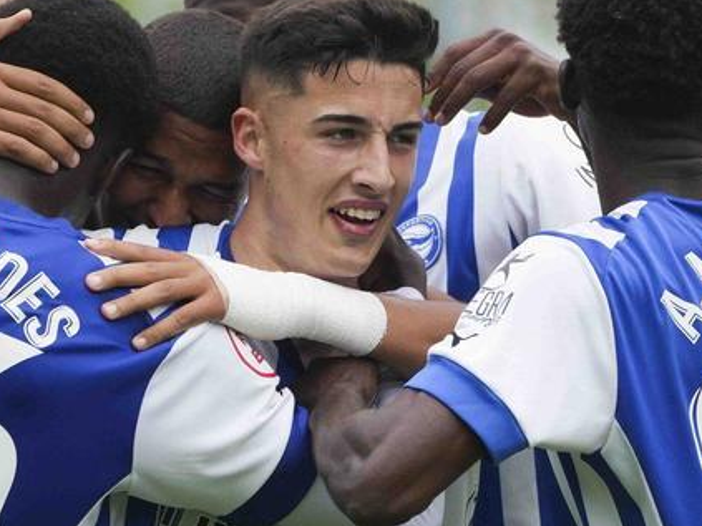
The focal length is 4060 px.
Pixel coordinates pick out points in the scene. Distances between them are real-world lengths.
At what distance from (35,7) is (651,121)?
1319mm

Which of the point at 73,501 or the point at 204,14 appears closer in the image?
the point at 73,501

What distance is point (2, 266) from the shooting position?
7.86 m

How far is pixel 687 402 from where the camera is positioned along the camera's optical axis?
7.70 meters

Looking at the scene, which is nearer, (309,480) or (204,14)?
(309,480)

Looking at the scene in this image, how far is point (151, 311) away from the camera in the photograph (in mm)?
8006

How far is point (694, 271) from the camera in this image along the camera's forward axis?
7801mm

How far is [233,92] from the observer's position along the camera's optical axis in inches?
356

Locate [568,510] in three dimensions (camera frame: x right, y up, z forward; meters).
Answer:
(0.44, -0.51, 8.32)

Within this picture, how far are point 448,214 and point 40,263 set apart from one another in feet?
6.37

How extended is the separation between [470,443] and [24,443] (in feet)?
2.91

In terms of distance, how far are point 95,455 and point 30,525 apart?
18cm

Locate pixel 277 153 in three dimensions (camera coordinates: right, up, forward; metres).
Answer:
(-0.16, 0.23, 8.70)

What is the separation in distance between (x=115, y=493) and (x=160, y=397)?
0.32 metres

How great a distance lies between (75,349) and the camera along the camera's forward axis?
7810 millimetres

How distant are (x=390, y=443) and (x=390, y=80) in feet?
4.24

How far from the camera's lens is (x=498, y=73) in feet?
31.4

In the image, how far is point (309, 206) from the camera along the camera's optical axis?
865 centimetres

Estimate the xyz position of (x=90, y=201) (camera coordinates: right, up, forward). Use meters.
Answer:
(-0.56, 0.13, 8.64)

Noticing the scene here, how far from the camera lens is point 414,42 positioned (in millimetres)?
8740
